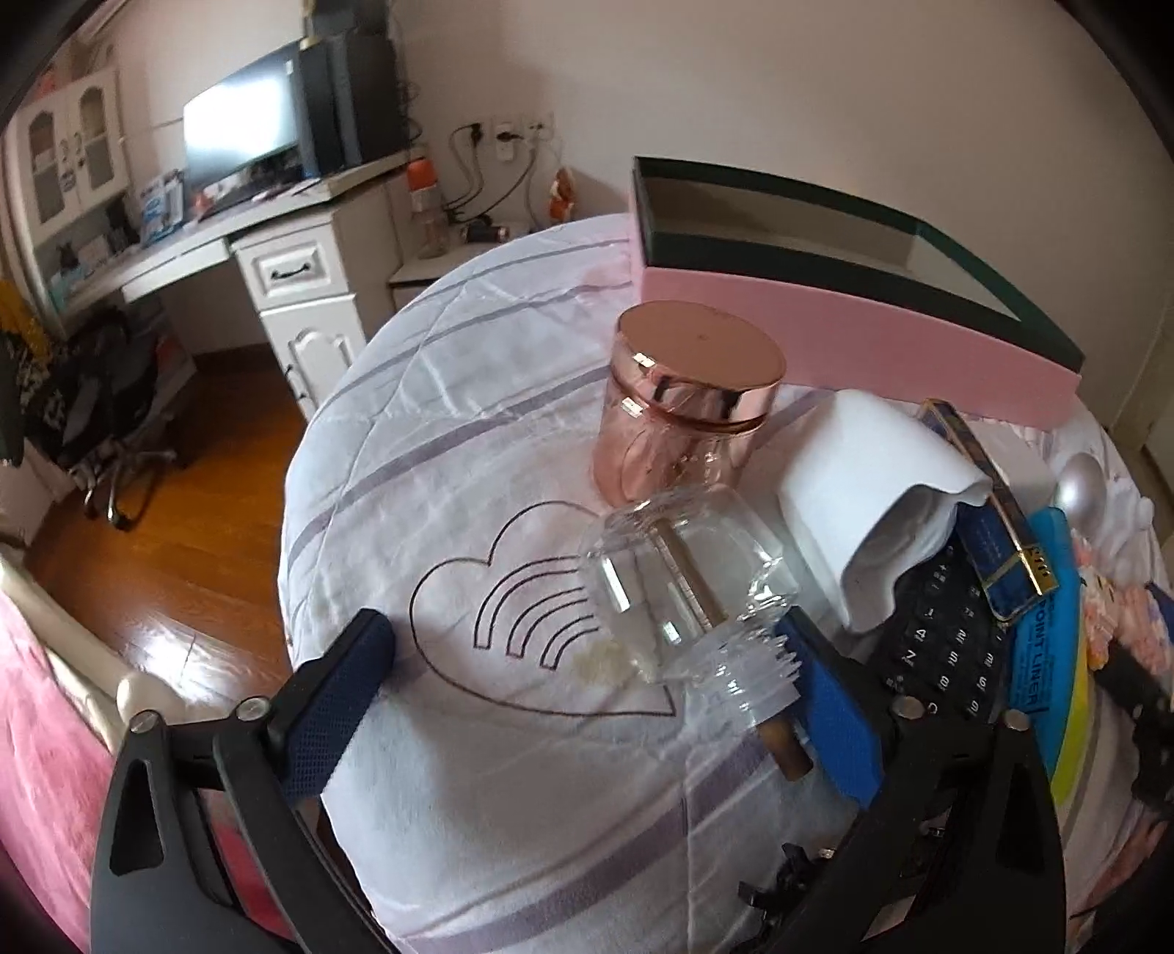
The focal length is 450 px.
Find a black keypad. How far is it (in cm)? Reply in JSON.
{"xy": [947, 639], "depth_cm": 8.4}
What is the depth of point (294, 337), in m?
0.894
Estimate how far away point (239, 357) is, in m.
1.550
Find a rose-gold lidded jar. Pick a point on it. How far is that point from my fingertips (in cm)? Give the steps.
Where the fingertips would meet: at (575, 600), depth ≈ 13.1 cm
Rose-gold lidded jar: at (683, 397), depth ≈ 9.8 cm
Ahead = object depth - fingertip depth = 9.8 - 13.1 = -3.3 cm
Right of the fingertips ≈ 2.4 cm
Down from the fingertips ≈ -5.4 cm
Straight-line distance = sqrt(ahead^2 + right^2 + down^2) = sqrt((-3.3)^2 + 2.4^2 + (-5.4)^2) = 6.8 cm
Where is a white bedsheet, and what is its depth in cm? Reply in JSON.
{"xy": [456, 456], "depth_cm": 14.4}
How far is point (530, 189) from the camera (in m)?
1.095
